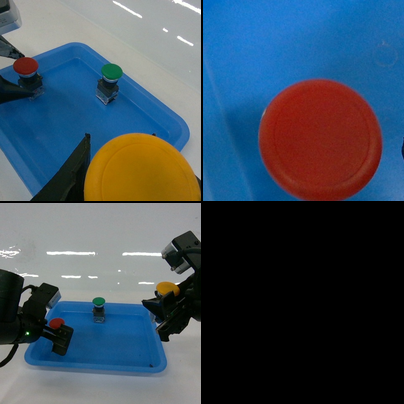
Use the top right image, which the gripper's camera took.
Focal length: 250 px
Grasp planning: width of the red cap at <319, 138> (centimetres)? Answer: 3.9 cm.
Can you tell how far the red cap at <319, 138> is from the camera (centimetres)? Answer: 7.8 cm.
